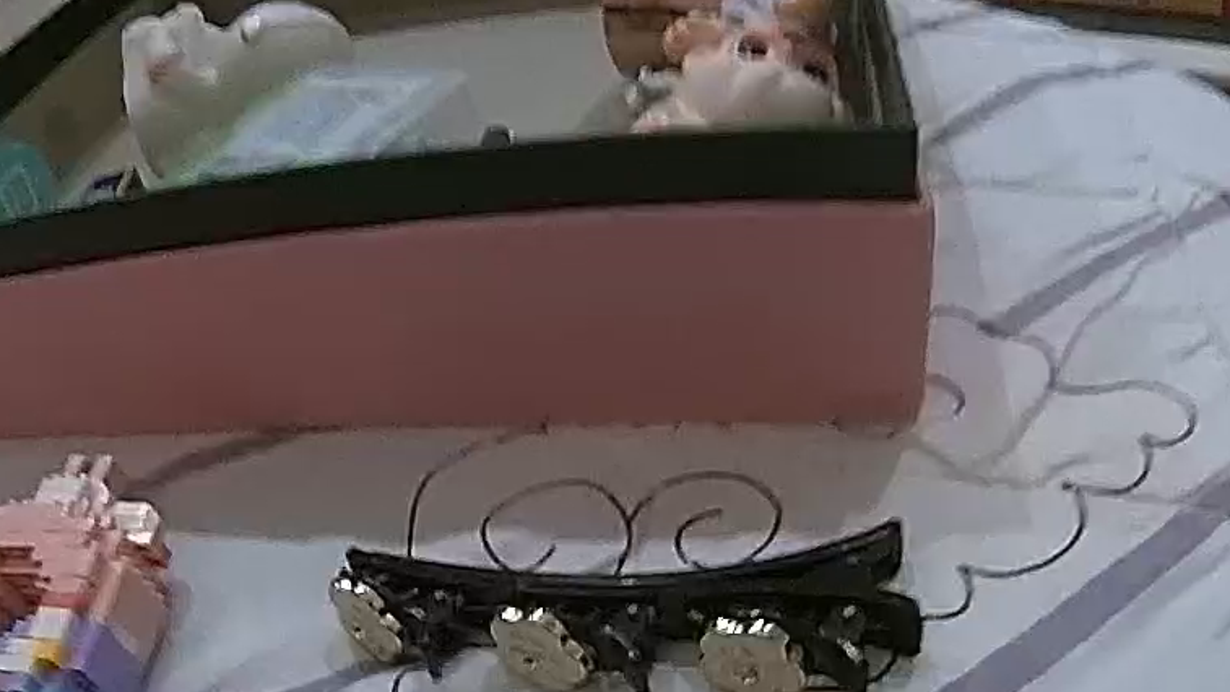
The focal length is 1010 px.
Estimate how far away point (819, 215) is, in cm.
14.5
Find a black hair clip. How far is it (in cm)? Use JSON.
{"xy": [770, 629], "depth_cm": 13.4}
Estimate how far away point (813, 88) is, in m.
0.189
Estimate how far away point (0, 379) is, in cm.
19.6
